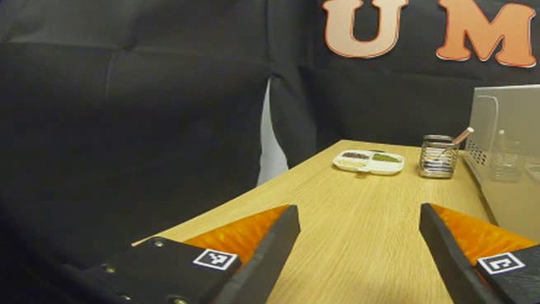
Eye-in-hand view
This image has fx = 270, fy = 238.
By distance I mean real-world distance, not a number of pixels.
Calculate the distance from the point at <345, 118> to the point at <486, 194>. Roughly is fine. -> About 26 inches
Calculate the distance from the point at <354, 37> to the point at <364, 245>. Roughly is fine. -> About 33 inches
Calculate the distance from the point at <379, 267> to the point at <290, 22>. Roughly is fine. -> About 41 inches
Can you tell how far the point at <354, 37> is from the camera? Roughly is fine. -> About 33 inches
depth of the point at <379, 267>
Roughly is fine. -> About 10 inches
Check which of the point at <290, 22> and the point at <364, 245> is farther from the camera. -> The point at <290, 22>
